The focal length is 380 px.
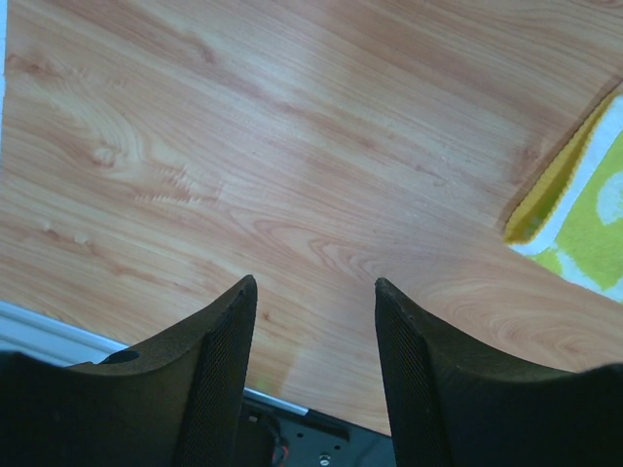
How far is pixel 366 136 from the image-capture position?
0.241m

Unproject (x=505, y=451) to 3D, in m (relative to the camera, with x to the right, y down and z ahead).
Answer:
(0.026, 0.030, 0.052)

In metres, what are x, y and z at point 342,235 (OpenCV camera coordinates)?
(0.017, 0.000, 0.275)

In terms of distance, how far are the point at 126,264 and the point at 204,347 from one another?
0.250 m

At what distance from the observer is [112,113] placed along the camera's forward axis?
241mm

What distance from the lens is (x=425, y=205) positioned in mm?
261

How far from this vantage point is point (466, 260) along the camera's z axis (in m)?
0.280

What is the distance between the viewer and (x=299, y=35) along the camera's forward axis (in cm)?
21.5

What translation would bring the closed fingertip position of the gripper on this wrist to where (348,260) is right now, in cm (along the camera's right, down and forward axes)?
(2.4, -0.2, 13.5)

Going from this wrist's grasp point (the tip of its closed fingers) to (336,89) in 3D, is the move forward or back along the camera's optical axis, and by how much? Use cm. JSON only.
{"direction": "forward", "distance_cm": 7.9}

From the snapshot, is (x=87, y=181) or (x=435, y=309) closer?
(x=87, y=181)

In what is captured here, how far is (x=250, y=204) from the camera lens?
0.875 ft

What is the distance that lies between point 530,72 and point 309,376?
11.31 inches

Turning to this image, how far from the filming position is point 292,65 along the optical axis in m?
0.223

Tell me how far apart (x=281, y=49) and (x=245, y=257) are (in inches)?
5.75

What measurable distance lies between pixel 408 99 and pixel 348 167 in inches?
2.18

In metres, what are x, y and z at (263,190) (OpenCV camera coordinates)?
(-0.038, -0.032, 0.261)

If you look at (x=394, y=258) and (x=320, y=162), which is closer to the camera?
(x=320, y=162)

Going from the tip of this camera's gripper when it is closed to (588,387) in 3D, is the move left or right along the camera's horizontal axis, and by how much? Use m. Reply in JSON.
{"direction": "right", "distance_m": 0.028}

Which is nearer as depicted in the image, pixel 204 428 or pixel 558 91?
pixel 204 428

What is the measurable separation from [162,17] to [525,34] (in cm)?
20.5

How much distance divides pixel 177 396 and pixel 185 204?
8.76 inches

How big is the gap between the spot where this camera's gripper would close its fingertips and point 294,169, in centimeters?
12.4

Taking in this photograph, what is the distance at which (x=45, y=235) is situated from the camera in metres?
0.287

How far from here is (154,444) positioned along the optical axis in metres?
0.060

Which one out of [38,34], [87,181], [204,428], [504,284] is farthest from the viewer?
[504,284]

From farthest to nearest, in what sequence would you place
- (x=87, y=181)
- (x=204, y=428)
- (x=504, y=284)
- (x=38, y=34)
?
(x=504, y=284) → (x=87, y=181) → (x=38, y=34) → (x=204, y=428)
